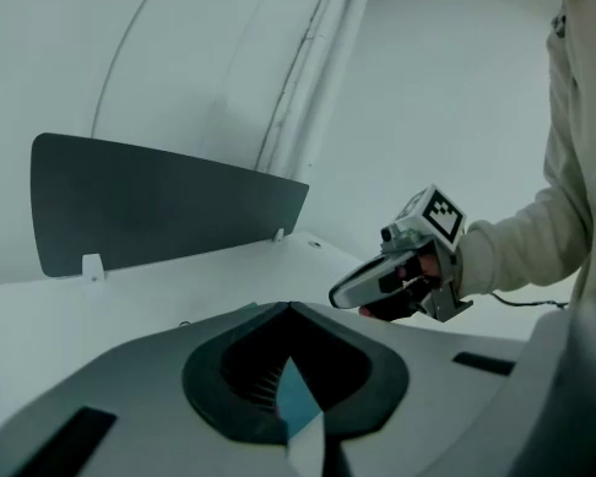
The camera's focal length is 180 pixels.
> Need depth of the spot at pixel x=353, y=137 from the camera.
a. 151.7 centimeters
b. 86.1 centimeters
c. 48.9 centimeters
b. 86.1 centimeters
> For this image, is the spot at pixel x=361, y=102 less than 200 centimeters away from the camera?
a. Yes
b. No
a. Yes
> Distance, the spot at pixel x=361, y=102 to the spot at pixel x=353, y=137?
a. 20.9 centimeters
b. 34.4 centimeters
a. 20.9 centimeters
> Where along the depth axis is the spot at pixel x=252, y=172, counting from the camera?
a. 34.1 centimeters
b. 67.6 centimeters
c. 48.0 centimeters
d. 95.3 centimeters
c. 48.0 centimeters
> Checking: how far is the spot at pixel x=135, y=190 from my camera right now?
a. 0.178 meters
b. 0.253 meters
b. 0.253 meters
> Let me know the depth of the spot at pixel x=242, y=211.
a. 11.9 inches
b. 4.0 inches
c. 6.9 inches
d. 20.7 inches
d. 20.7 inches
